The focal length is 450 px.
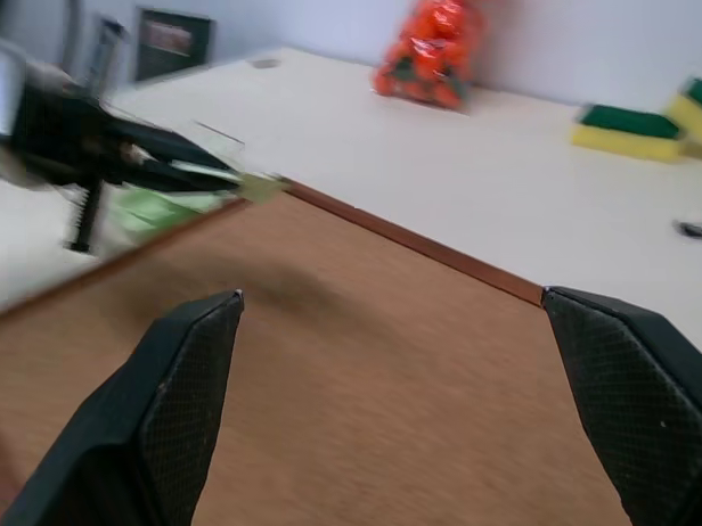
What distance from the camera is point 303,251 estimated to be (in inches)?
13.07

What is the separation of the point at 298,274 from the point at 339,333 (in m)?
0.063

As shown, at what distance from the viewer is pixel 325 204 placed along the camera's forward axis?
1.260 feet

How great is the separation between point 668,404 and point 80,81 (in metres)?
0.294

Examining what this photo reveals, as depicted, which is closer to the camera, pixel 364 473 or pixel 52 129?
pixel 364 473

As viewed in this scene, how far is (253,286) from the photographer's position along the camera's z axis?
0.989 feet

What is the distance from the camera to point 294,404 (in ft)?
0.742

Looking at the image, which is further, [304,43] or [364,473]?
[304,43]

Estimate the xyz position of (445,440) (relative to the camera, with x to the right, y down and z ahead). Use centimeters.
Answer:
(4.4, 8.2, 20.8)

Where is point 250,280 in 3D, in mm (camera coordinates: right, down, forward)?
(-68, 12, 306)

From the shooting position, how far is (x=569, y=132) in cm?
52.1

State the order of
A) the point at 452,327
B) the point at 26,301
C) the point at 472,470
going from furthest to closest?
the point at 26,301
the point at 452,327
the point at 472,470

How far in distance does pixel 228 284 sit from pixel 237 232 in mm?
65

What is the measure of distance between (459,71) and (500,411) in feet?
1.616

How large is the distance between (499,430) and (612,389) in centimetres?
14.9

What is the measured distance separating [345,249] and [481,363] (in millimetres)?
132

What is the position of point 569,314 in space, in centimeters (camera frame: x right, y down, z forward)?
(4.5, 1.1, 9.2)

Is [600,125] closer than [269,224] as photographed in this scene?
No

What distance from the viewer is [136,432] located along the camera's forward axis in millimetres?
56

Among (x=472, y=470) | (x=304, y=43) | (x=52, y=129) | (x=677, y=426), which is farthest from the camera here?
(x=304, y=43)

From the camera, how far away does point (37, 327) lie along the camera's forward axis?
280 mm

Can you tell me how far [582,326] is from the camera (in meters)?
0.087

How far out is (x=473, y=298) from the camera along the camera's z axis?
285 mm
